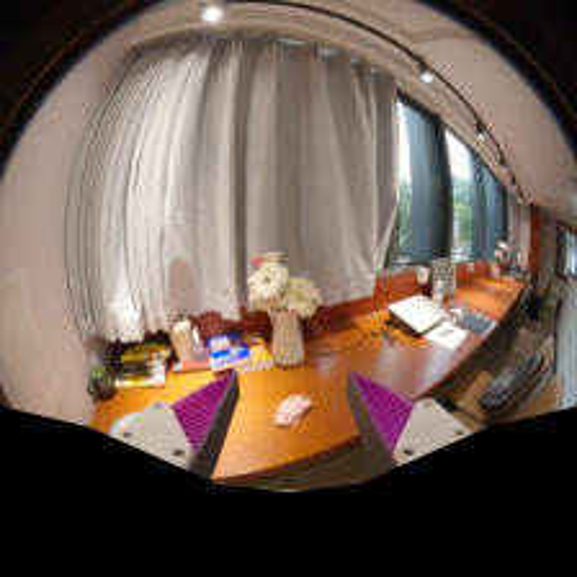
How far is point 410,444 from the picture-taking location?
6.3 cm

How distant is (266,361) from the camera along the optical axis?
30.13 inches

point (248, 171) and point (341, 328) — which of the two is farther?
point (341, 328)

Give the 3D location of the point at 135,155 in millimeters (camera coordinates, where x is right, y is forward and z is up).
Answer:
(-469, 468, 402)

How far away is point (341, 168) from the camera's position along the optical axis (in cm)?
79.3

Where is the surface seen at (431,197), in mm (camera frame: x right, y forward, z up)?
(1101, 1380, 701)

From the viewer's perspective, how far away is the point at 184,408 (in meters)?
0.096

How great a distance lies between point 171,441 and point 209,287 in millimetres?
793

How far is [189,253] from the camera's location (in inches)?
26.53

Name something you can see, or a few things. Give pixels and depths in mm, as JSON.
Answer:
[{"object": "long wooden tabletop", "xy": [336, 361], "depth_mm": 793}, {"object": "mouse", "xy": [292, 408], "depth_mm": 538}]

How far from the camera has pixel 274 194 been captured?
734mm

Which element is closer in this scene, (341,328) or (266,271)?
(266,271)

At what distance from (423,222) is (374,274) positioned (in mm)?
870

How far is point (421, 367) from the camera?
69.9 centimetres

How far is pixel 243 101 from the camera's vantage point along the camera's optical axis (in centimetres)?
62.7

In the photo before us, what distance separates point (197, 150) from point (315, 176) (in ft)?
1.514

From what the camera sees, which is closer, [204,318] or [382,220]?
[204,318]

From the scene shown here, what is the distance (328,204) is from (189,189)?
1.649ft
